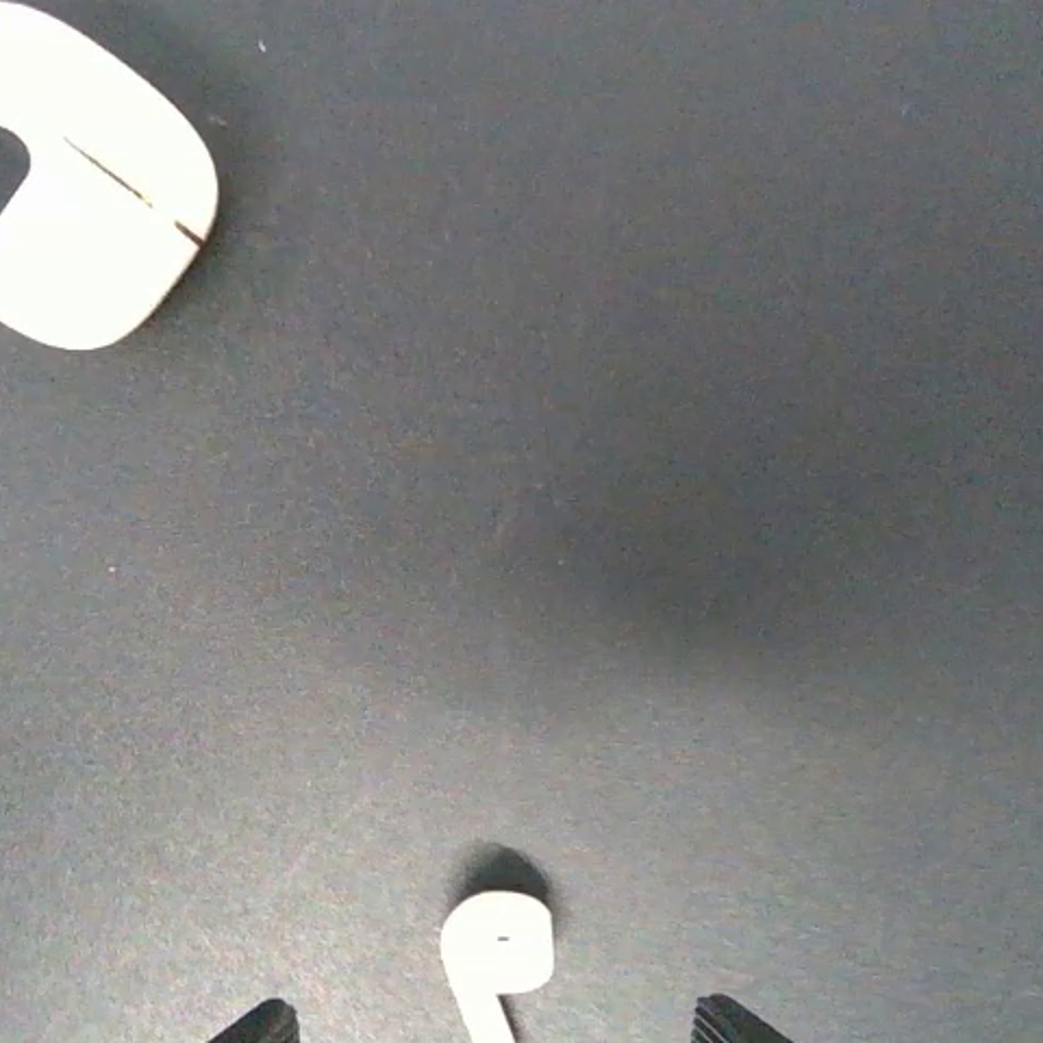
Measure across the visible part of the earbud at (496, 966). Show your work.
Actual span ~ 1.8 cm
Opposite edges: (444, 966), (553, 966)
Apparent span = 553 - 444 = 109 px
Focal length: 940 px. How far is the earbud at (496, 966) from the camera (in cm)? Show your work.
Depth = focal length * actual span / apparent span = 940 * 1.8 / 109 = 15.5 cm
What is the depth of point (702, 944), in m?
0.16
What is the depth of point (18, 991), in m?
0.17
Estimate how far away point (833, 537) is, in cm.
15.9
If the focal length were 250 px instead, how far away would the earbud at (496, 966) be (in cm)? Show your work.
Depth = focal length * actual span / apparent span = 250 * 1.8 / 109 = 4.1 cm
